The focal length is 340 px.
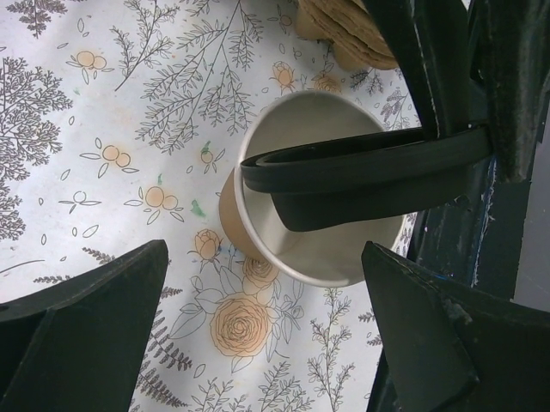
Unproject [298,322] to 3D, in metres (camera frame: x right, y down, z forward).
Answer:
(0.021, 0.078, 0.232)

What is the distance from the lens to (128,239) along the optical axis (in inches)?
7.88

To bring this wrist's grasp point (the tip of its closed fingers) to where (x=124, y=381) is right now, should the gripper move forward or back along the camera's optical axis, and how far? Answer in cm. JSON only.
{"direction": "back", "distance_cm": 4.3}

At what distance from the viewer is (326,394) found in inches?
9.17

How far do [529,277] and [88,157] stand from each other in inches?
15.76

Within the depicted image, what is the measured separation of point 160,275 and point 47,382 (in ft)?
0.234

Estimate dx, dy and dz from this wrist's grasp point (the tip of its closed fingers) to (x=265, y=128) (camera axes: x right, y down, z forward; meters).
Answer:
(0.000, -0.052, -0.005)

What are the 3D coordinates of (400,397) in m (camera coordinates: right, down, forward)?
(0.043, 0.061, 0.109)

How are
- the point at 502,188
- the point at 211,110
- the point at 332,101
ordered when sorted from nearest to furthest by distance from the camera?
the point at 332,101 → the point at 211,110 → the point at 502,188

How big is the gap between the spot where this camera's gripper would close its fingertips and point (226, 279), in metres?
0.078

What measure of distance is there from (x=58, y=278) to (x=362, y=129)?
179 millimetres

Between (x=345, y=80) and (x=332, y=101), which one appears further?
(x=345, y=80)

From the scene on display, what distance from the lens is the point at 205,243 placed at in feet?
0.710

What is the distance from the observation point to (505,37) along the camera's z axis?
7.4 cm

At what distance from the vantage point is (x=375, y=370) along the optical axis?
24.9 centimetres

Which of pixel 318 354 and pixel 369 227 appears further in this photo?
pixel 318 354

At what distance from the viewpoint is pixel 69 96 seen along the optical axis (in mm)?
199

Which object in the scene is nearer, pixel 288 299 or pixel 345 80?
pixel 288 299

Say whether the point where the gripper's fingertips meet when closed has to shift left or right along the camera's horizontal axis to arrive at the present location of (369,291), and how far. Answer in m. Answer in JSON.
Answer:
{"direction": "right", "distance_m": 0.044}

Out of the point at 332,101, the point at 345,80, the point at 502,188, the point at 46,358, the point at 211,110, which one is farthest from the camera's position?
the point at 502,188

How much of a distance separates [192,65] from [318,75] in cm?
9.9

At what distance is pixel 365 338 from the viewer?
250 millimetres

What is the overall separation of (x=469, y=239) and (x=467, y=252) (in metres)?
0.013

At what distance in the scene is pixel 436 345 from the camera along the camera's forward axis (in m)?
0.085

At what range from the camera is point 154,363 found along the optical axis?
0.196m

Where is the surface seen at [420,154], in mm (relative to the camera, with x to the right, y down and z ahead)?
(38, -14, 85)

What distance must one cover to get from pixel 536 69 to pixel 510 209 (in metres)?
0.313
